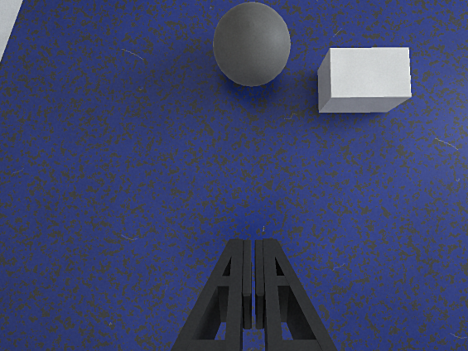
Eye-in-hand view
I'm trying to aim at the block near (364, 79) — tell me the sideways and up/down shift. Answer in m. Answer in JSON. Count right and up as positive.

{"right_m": 0.076, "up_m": 0.015}

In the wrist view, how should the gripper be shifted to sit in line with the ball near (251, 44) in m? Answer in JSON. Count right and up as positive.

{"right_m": -0.001, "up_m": 0.037}

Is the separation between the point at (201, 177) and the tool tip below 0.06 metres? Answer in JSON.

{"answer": false}

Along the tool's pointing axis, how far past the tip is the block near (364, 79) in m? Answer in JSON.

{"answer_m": 0.146}

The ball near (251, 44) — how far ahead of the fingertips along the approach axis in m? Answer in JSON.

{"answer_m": 0.143}

